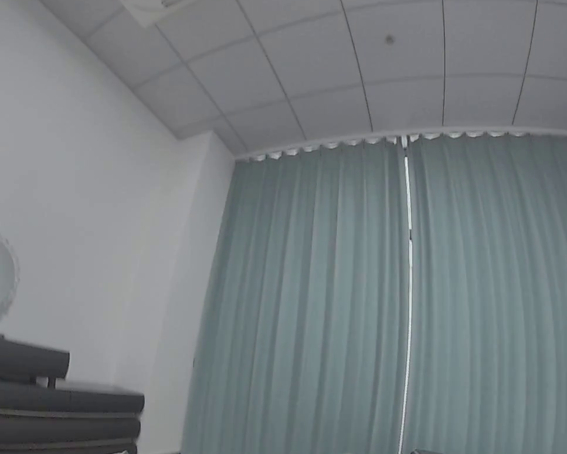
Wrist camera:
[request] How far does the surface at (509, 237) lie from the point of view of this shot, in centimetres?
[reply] approximately 190.3 cm
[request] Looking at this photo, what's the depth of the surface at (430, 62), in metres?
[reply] approximately 2.018 m
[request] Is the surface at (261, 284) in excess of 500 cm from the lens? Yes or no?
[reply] no
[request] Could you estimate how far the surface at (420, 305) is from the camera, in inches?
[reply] approximately 74.4 in
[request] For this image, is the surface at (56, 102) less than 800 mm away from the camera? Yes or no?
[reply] no
